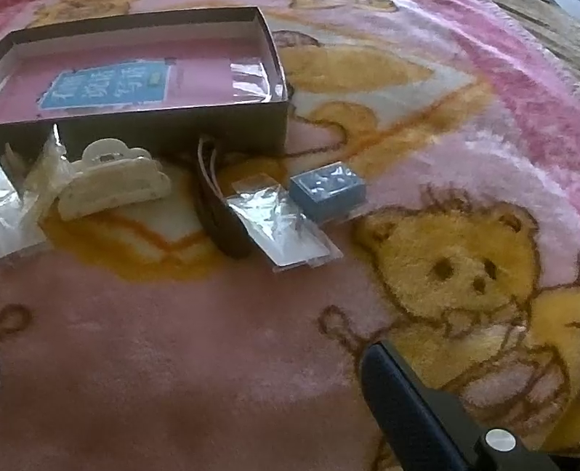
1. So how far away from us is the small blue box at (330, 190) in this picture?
approximately 0.272 m
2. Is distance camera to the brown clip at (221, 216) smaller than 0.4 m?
yes
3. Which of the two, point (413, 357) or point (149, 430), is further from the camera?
point (413, 357)
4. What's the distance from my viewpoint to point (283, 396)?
approximately 0.206 m
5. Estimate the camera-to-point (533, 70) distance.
approximately 0.486 m
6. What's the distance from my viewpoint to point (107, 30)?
approximately 0.442 m
